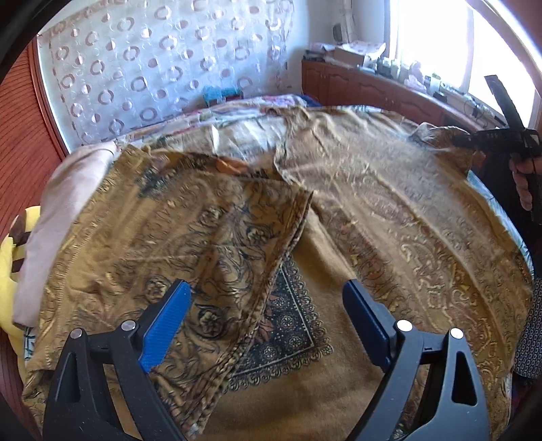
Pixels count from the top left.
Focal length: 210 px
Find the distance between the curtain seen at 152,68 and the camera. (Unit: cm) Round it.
around 116 centimeters

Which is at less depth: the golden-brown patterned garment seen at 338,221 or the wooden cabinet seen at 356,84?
the golden-brown patterned garment

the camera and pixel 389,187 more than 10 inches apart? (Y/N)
N

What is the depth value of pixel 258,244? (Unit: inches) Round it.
around 6 inches

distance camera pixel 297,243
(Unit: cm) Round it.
around 15 centimeters

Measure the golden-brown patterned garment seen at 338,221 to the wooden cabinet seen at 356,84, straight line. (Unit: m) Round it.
around 1.72 meters

